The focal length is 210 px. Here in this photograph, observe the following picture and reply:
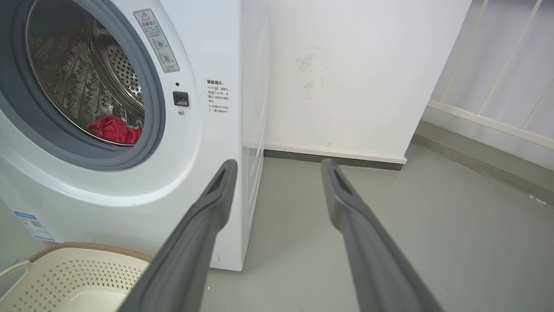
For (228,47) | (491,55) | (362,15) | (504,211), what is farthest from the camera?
(491,55)

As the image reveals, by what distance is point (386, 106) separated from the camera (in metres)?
0.881

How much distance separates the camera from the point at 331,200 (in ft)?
0.300

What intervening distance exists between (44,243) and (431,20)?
1417 mm

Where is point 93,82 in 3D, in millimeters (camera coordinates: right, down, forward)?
(-553, -215, 630)

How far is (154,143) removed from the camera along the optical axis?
0.378 m

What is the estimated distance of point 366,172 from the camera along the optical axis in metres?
1.011

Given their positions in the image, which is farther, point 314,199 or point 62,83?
point 314,199

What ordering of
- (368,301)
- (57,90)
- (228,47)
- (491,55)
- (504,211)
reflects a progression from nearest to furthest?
(368,301), (228,47), (57,90), (504,211), (491,55)

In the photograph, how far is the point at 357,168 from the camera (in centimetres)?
103.2

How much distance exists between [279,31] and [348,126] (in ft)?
1.568

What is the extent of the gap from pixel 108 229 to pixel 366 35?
984 millimetres

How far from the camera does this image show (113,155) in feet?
1.364

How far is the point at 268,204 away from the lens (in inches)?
31.65

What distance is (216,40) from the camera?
0.871ft

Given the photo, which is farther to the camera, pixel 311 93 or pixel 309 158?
pixel 309 158

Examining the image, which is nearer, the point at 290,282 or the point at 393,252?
the point at 393,252

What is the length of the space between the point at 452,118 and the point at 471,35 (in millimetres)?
480

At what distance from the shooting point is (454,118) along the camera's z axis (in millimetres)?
1277

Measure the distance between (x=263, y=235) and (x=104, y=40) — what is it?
0.793 m

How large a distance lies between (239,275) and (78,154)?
47.1 centimetres

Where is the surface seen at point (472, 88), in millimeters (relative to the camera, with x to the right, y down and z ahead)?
(1096, -359, 1140)

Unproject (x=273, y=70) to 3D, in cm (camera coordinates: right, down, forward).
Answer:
(-0.8, -32.9, 85.3)
